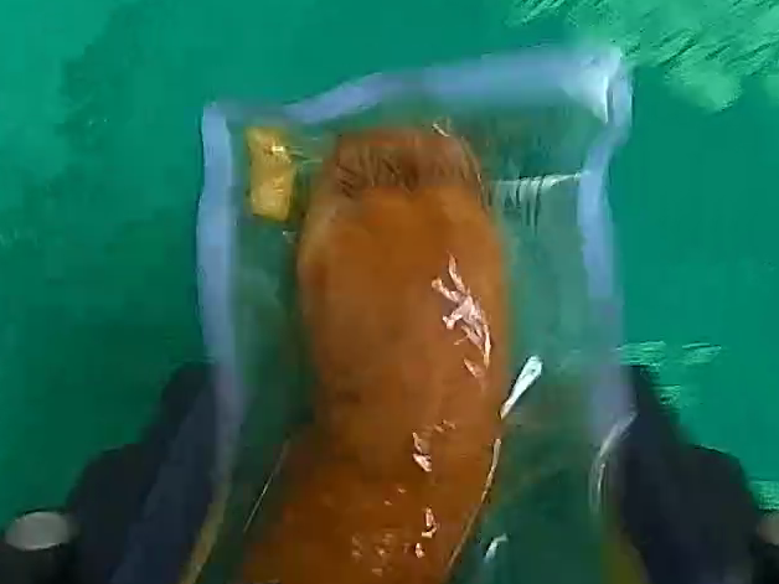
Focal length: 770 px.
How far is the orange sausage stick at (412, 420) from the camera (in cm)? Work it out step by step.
Physical size: about 2.6 cm
Endpoints: (315, 403), (499, 436)
Apparent size = sqrt((499 - 315)^2 + (436 - 403)^2) = 187 px
Distance = focal length * physical size / apparent size = 770 * 2.6 / 187 = 10.7 cm
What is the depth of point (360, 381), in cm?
10.1
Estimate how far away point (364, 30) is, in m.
0.176
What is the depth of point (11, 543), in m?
0.069
